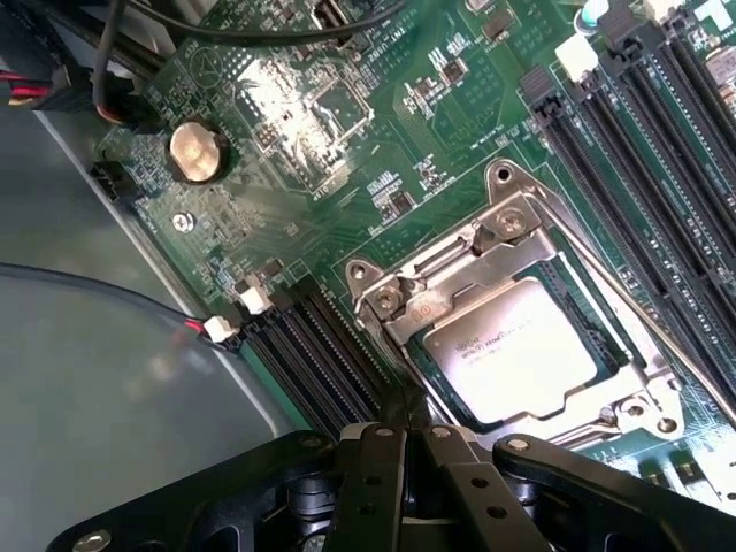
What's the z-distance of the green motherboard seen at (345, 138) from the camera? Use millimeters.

146mm

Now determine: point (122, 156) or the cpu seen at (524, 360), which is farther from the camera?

point (122, 156)

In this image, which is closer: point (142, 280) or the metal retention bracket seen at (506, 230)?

the metal retention bracket seen at (506, 230)

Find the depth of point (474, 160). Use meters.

0.137m

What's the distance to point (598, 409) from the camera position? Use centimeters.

14.1cm

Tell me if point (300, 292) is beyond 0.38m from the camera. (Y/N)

N

